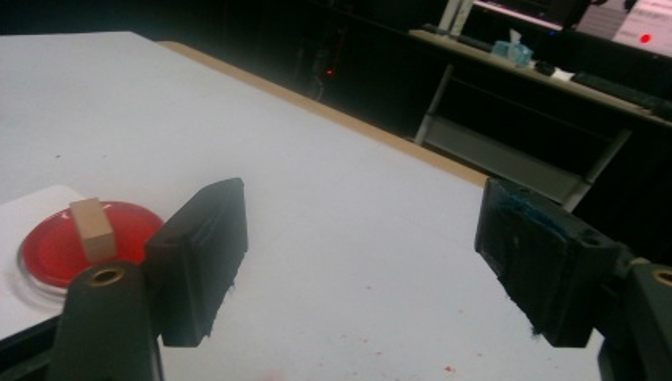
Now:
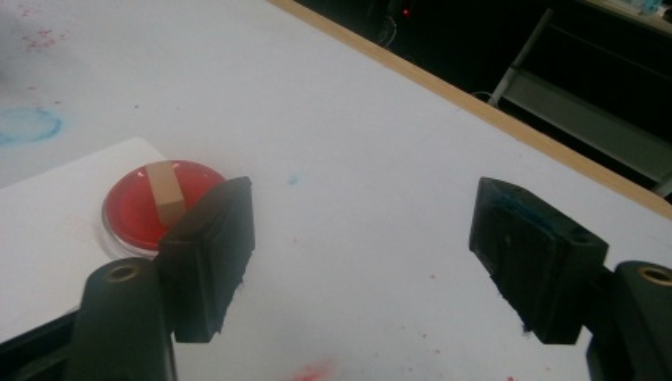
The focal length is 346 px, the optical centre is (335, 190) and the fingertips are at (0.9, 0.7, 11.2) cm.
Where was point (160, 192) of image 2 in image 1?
[87, 227]
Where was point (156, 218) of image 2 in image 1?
[81, 254]
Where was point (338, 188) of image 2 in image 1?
[273, 217]
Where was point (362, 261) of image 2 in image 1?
[301, 280]
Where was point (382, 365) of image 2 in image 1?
[327, 373]
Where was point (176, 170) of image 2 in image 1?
[104, 210]
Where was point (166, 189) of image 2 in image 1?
[94, 223]
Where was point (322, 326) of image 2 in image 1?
[265, 343]
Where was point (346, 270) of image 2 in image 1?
[286, 289]
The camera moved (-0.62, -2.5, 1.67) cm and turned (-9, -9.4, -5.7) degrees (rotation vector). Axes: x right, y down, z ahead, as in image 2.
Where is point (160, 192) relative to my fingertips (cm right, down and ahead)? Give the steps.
Match in image 1: (87, 227)
Lens distortion: small
With the camera's turn undone = (87, 227) rotated by (9, 9.4, 5.7) degrees = (165, 152)
Parallax in y = 152 - 192 = -40 px
Pixels from centre = 152 - 190 = -38 px
Depth = (focal length * move down - pixels from centre * move ahead) / parallax = (346 * (-2.5) - (-38) * 1.67) / (-40) = (-865 - (-63.46)) / (-40) = -801.54 / (-40) = 20.0 cm
Right of the camera = (x - centre x) * depth / focal length = (160 - 335) * 20.0 / 346 = -10.1 cm
Down from the camera = (y - centre y) * depth / focal length = (192 - 190) * 20.0 / 346 = 0.1 cm
From the fingertips = (right, down, depth) - fingertips = (-10.1, 0.1, 20.0) - (0.9, 0.7, 11.2) = (-11.0, -0.6, 8.8) cm
Between the fingers? no
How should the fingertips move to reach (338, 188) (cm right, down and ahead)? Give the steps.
Match in image 1: (273, 217)
Lens distortion: small
With the camera's turn undone = (273, 217) rotated by (9, 9.4, 5.7) degrees = (331, 159)
Parallax in y = 159 - 188 = -29 px
Pixels from centre = 159 - 190 = -31 px
Depth = (focal length * move down - pixels from centre * move ahead) / parallax = (346 * (-2.5) - (-31) * 1.67) / (-29) = (-865 - (-51.77)) / (-29) = -813.23 / (-29) = 28.0 cm
Right of the camera = (x - centre x) * depth / focal length = (338 - 335) * 28.0 / 346 = 0.2 cm
Down from the camera = (y - centre y) * depth / focal length = (188 - 190) * 28.0 / 346 = -0.2 cm
From the fingertips = (right, down, depth) - fingertips = (0.2, -0.2, 28.0) - (0.9, 0.7, 11.2) = (-0.7, -0.9, 16.8) cm
Between the fingers? no
